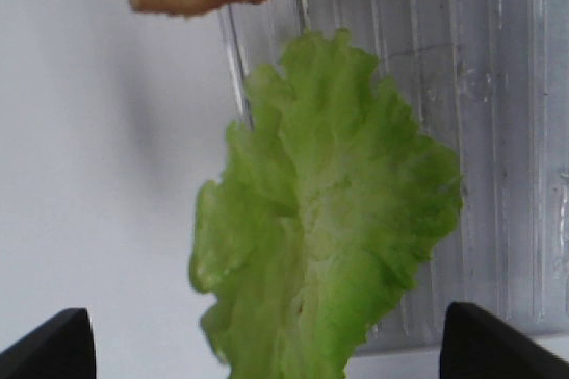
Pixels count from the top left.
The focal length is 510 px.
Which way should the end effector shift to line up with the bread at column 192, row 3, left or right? It's left for the bread at column 192, row 3.
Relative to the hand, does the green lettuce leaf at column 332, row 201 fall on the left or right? My answer: right.
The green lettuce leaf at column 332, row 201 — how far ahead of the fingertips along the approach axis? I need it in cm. 3.8 centimetres ahead.
